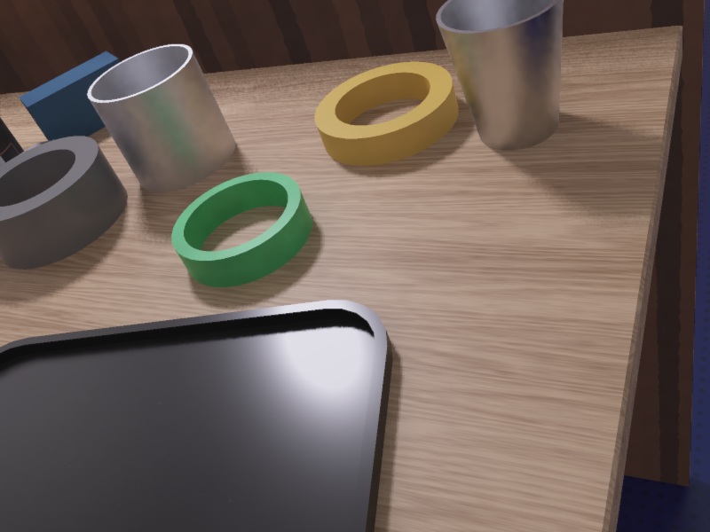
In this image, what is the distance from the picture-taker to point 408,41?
0.770 m

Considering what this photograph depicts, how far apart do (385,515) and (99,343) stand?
9.16 inches

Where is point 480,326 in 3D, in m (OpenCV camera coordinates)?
(0.066, 0.032, 0.362)

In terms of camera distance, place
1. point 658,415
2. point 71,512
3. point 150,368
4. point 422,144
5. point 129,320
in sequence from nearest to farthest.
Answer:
point 71,512 → point 150,368 → point 129,320 → point 422,144 → point 658,415

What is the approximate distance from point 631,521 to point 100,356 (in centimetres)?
101.3

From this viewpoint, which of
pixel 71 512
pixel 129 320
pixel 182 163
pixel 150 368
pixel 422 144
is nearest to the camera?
pixel 71 512

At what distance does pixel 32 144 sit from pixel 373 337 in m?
0.535

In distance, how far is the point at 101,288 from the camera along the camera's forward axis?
49.3 cm

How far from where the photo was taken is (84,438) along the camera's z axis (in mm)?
382

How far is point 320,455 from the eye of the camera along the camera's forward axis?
1.075ft

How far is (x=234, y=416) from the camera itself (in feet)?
1.188

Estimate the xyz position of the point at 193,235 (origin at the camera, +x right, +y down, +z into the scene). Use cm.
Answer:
(-11.4, -2.2, 48.6)

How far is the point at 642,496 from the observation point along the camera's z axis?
1.170 meters

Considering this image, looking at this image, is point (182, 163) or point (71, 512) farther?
point (182, 163)

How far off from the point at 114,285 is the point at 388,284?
209 millimetres

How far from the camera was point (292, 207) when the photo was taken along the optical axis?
45.4cm

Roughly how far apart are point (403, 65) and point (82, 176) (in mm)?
267

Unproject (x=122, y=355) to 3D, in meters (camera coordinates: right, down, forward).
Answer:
(-0.143, 0.056, 0.426)

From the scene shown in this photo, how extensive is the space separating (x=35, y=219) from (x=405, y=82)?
0.304 meters

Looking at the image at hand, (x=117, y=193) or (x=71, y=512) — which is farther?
(x=117, y=193)

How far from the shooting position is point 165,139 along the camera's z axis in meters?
0.539

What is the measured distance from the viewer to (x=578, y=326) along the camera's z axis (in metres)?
0.343

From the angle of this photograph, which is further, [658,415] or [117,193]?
[658,415]
